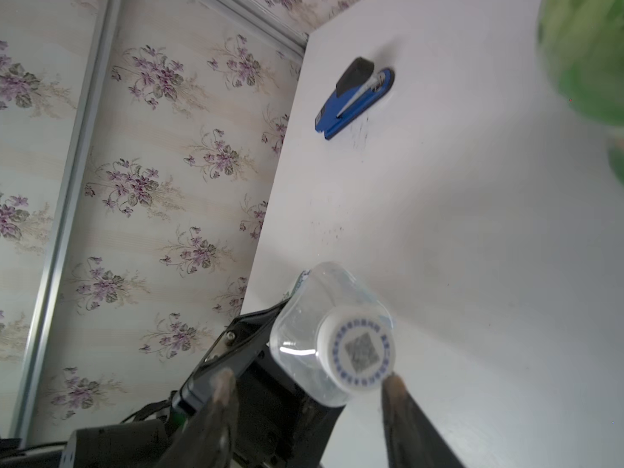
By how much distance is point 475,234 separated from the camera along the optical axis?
29.2cm

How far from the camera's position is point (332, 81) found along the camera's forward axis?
1.835ft

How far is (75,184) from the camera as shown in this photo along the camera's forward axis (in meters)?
0.537

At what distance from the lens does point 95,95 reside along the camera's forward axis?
0.535 metres

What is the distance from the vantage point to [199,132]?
2.221 ft

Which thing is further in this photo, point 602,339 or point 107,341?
point 107,341

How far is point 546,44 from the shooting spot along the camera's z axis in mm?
119

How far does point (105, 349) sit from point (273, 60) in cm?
77.3

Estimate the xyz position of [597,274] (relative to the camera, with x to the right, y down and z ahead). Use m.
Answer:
(0.211, 0.028, 0.218)

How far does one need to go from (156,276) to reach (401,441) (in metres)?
0.727

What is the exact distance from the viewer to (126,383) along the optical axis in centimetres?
68.6

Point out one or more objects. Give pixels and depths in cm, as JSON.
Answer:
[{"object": "white cap", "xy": [360, 350], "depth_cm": 11.8}]

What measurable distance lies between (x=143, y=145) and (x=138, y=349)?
453 millimetres

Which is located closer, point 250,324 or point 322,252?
point 250,324

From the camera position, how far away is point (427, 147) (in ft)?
1.169

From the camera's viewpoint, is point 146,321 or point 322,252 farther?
point 146,321

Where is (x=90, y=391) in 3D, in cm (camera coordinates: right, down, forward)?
(-50.8, 33.6, 64.8)

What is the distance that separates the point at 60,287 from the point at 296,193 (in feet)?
1.669
